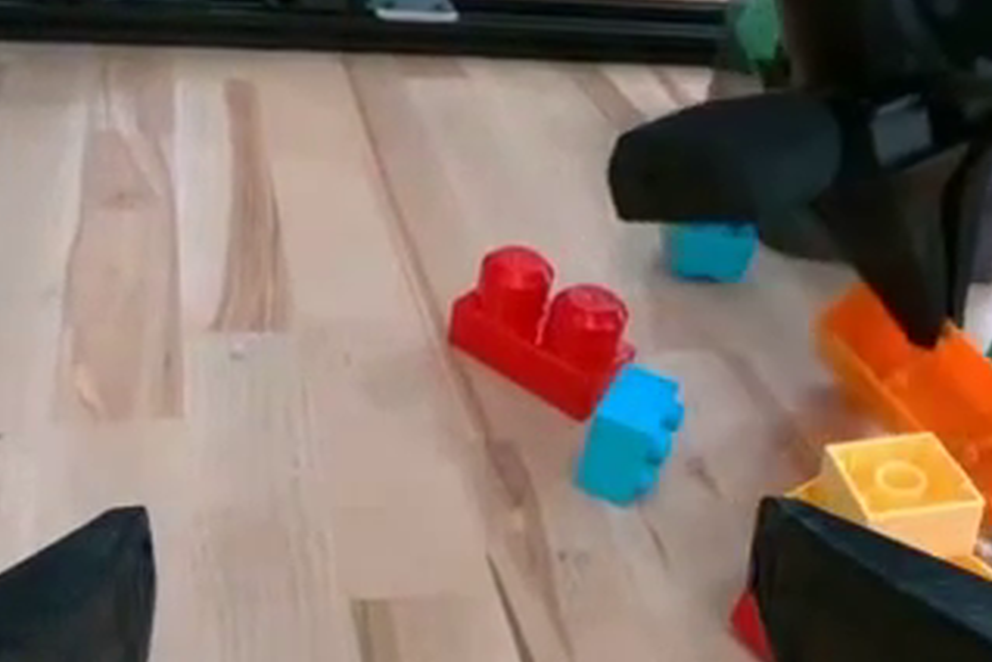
1. depth of the blue brick at pixel column 629, row 427
12.4 in
2. Tell me the distance from the camera to the red brick at pixel column 539, row 331.
14.6 in
3. For a two-finger grasp, how wide is the blue brick at pixel column 629, row 427?
1.1 in
